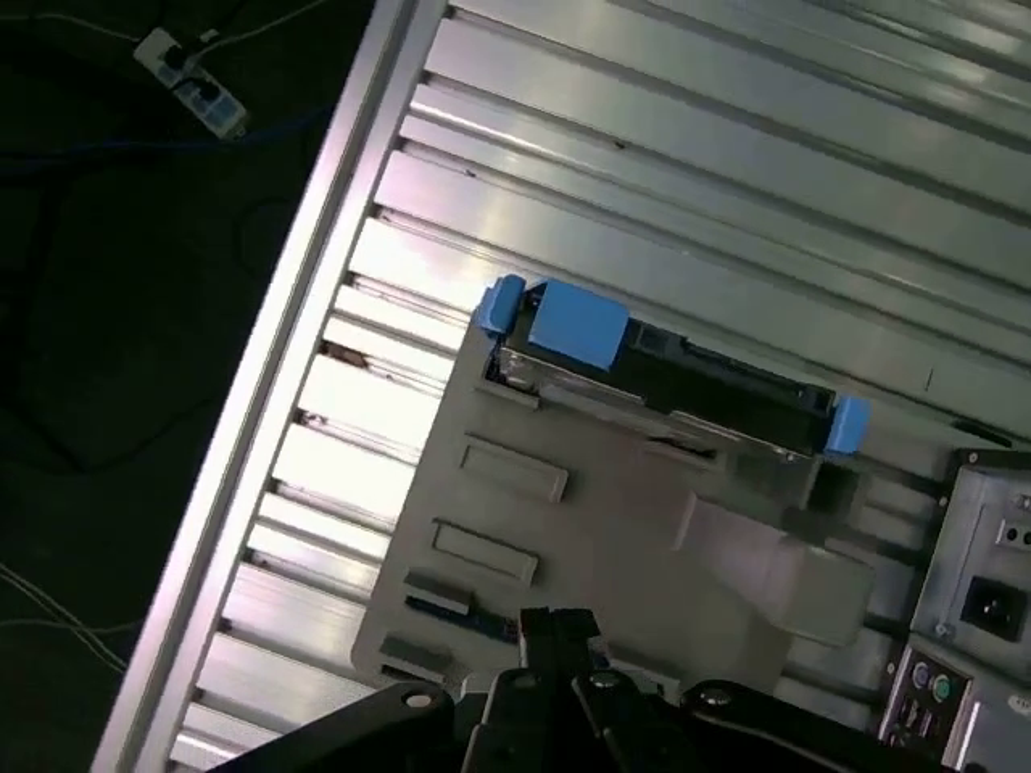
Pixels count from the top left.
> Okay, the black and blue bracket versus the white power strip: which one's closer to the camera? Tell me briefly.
Looks like the black and blue bracket.
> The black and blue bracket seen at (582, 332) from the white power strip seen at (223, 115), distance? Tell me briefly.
It's about 47.8 inches.
